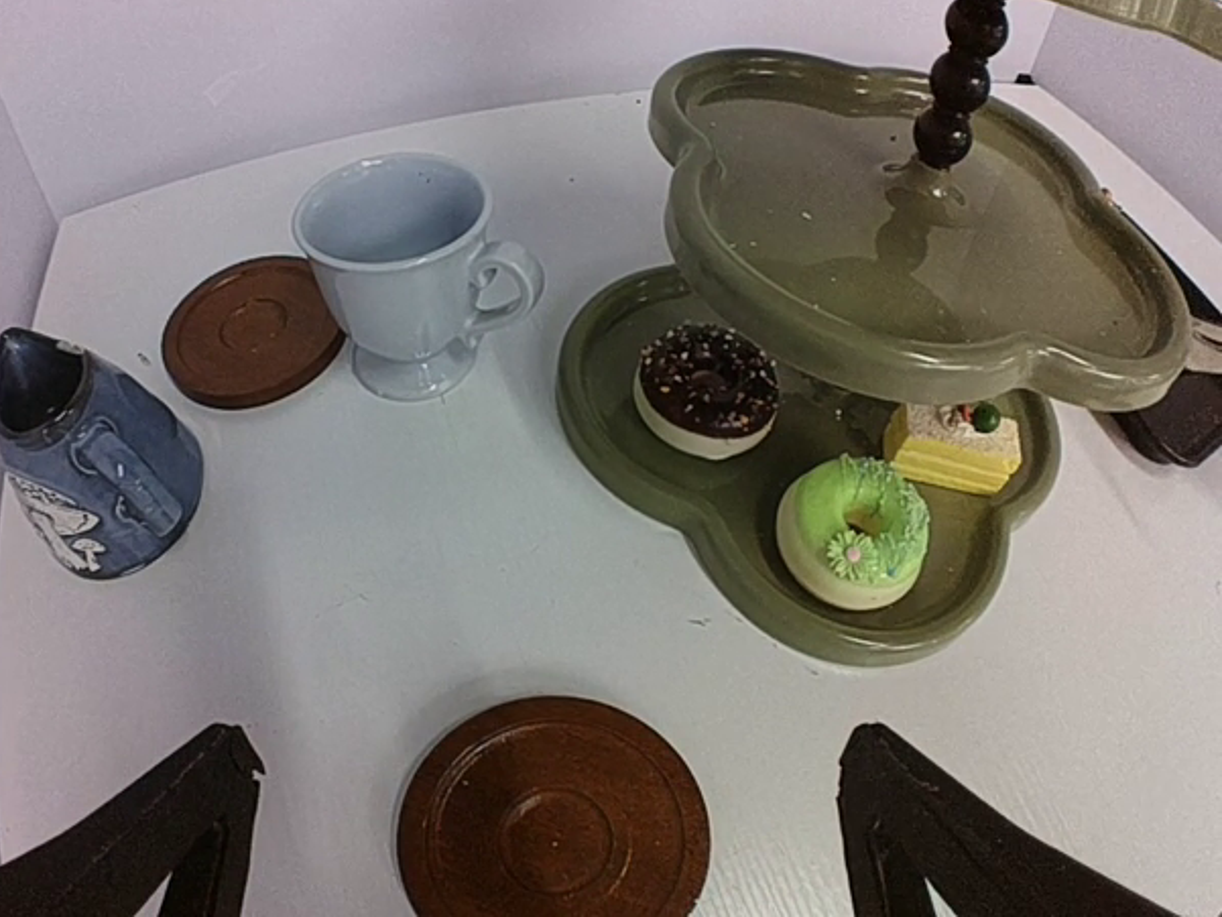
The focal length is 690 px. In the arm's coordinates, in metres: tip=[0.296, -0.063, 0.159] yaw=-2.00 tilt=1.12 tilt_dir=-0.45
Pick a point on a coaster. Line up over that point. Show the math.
Coaster: pixel (556, 806)
Where the gripper would land: (534, 839)
Gap right in the image ≈ 0.007 m
Gap up in the image ≈ 0.013 m
Image right, in the arm's axes = (cos(yaw), sin(yaw)) = (cos(-2.00), sin(-2.00)) = (-0.416, -0.909)
Image up, in the arm's axes = (-sin(yaw), cos(yaw)) = (0.909, -0.416)
Move = gap right × image right + gap up × image up = 0.007 × (-0.416, -0.909) + 0.013 × (0.909, -0.416) = (0.009, -0.012) m
Goal = tip + move = (0.296, -0.063) + (0.009, -0.012) = (0.305, -0.075) m
Length of the move = √(0.009² + (-0.012)²) = 0.015 m
Lined up already (within 0.02 m)? 0.015 < 0.02, so yes
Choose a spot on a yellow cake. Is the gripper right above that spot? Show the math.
Yellow cake: pixel (934, 448)
Where the gripper would land: (534, 839)
Gap right in the image ≈ 0.186 m
Gap up in the image ≈ 0.156 m
Image right, in the arm's axes = (cos(yaw), sin(yaw)) = (cos(-2.00), sin(-2.00)) = (-0.416, -0.909)
Image up, in the arm's axes = (-sin(yaw), cos(yaw)) = (0.909, -0.416)
Move = gap right × image right + gap up × image up = 0.186 × (-0.416, -0.909) + 0.156 × (0.909, -0.416) = (0.064, -0.234) m
Goal = tip + move = (0.296, -0.063) + (0.064, -0.234) = (0.360, -0.297) m
Length of the move = √(0.064² + (-0.234)²) = 0.243 m
Lined up (within 0.02 m)? 0.243 ≥ 0.02, so no
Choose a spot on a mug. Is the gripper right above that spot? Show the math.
Mug: pixel (389, 230)
Where the gripper would land: (534, 839)
Gap right in the image ≈ -0.076 m
Gap up in the image ≈ 0.255 m
Image right, in the arm's axes = (cos(yaw), sin(yaw)) = (cos(-2.00), sin(-2.00)) = (-0.416, -0.909)
Image up, in the arm's axes = (-sin(yaw), cos(yaw)) = (0.909, -0.416)
Move = gap right × image right + gap up × image up = -0.076 × (-0.416, -0.909) + 0.255 × (0.909, -0.416) = (0.263, -0.037) m
Goal = tip + move = (0.296, -0.063) + (0.263, -0.037) = (0.559, -0.100) m
Length of the move = √(0.263² + (-0.037)²) = 0.266 m
Lined up (within 0.02 m)? 0.266 ≥ 0.02, so no
